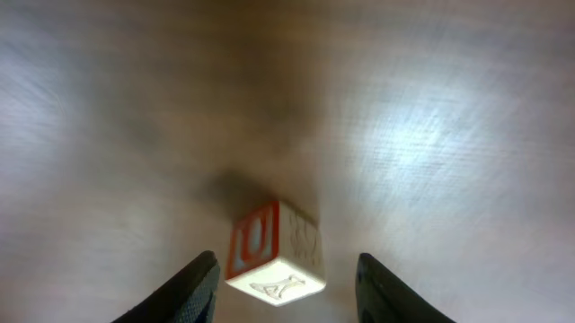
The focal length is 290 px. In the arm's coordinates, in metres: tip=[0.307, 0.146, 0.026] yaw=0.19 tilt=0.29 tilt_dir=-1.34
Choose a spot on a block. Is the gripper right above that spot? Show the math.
Block: at (274, 270)
Going straight down, the gripper lands at: (284, 240)
Offset right in the image ≈ -0.004 m
Offset up in the image ≈ -0.009 m
Image right, in the arm's axes = (cos(yaw), sin(yaw)) = (cos(0.19), sin(0.19)) = (0.982, 0.189)
Image up, in the arm's axes = (-sin(yaw), cos(yaw)) = (-0.189, 0.982)
Move = offset right × image right + offset up × image up = -0.004 × (0.982, 0.189) + (-0.009) × (-0.189, 0.982) = (-0.002, -0.010) m
Goal = tip + move = (0.307, 0.146) + (-0.002, -0.010) = (0.305, 0.136) m
Length of the move = √((-0.002)² + (-0.010)²) = 0.010 m
Lined up (within 0.02 m)? 0.010 < 0.02, so yes
